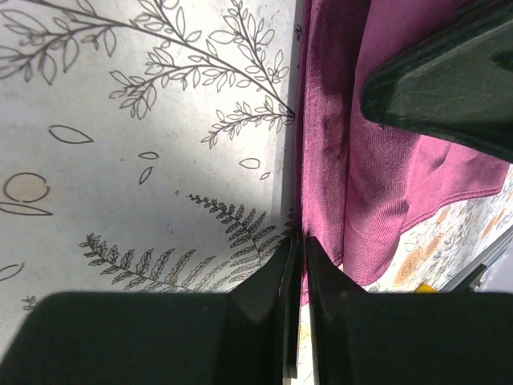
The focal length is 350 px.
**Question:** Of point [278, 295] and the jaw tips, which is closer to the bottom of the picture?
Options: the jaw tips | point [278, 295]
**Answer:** point [278, 295]

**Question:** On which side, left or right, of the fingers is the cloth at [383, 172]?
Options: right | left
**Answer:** right

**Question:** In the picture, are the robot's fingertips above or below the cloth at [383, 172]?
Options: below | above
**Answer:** below

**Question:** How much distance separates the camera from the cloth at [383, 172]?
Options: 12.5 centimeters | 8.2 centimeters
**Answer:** 12.5 centimeters

